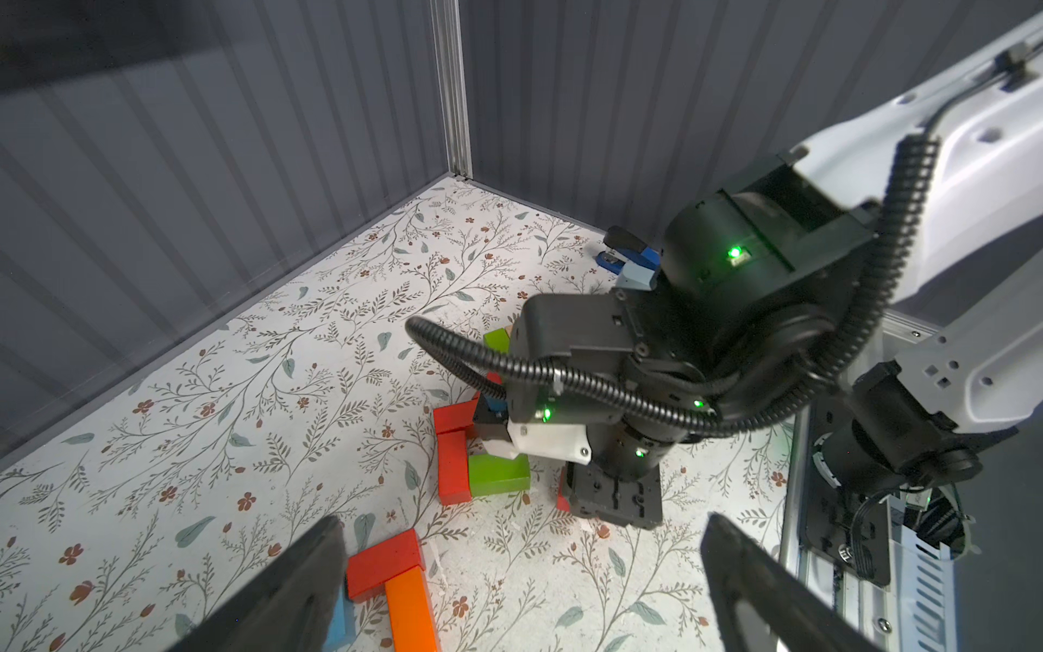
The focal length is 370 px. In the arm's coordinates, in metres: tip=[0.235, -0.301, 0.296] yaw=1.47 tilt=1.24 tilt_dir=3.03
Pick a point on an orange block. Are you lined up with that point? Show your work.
Orange block: at (403, 612)
Going straight down, the gripper lands at: (515, 650)
Gap right in the image ~ -0.088 m
Gap up in the image ~ 0.018 m
Image right, in the arm's axes = (cos(yaw), sin(yaw)) = (cos(1.47), sin(1.47)) = (0.101, 0.995)
Image up, in the arm's axes = (-sin(yaw), cos(yaw)) = (-0.995, 0.101)
Move = gap right * image right + gap up * image up = -0.088 * (0.101, 0.995) + 0.018 * (-0.995, 0.101) = (-0.027, -0.086) m
Goal = tip + move = (0.235, -0.301) + (-0.027, -0.086) = (0.208, -0.387) m
Length of the move = sqrt((-0.027)**2 + (-0.086)**2) = 0.090 m
Lined up (within 0.02 m)? 0.090 >= 0.02, so no
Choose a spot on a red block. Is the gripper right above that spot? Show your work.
Red block: at (454, 481)
Going straight down, the gripper lands at: (515, 650)
Gap right in the image ~ -0.060 m
Gap up in the image ~ 0.116 m
Image right, in the arm's axes = (cos(yaw), sin(yaw)) = (cos(1.47), sin(1.47)) = (0.101, 0.995)
Image up, in the arm's axes = (-sin(yaw), cos(yaw)) = (-0.995, 0.101)
Move = gap right * image right + gap up * image up = -0.060 * (0.101, 0.995) + 0.116 * (-0.995, 0.101) = (-0.121, -0.048) m
Goal = tip + move = (0.235, -0.301) + (-0.121, -0.048) = (0.114, -0.349) m
Length of the move = sqrt((-0.121)**2 + (-0.048)**2) = 0.130 m
Lined up (within 0.02 m)? 0.130 >= 0.02, so no
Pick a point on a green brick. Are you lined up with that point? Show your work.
Green brick: at (494, 474)
Going straight down, the gripper lands at: (515, 650)
Gap right in the image ~ -0.021 m
Gap up in the image ~ 0.122 m
Image right, in the arm's axes = (cos(yaw), sin(yaw)) = (cos(1.47), sin(1.47)) = (0.101, 0.995)
Image up, in the arm's axes = (-sin(yaw), cos(yaw)) = (-0.995, 0.101)
Move = gap right * image right + gap up * image up = -0.021 * (0.101, 0.995) + 0.122 * (-0.995, 0.101) = (-0.124, -0.009) m
Goal = tip + move = (0.235, -0.301) + (-0.124, -0.009) = (0.111, -0.310) m
Length of the move = sqrt((-0.124)**2 + (-0.009)**2) = 0.124 m
Lined up (within 0.02 m)? 0.124 >= 0.02, so no
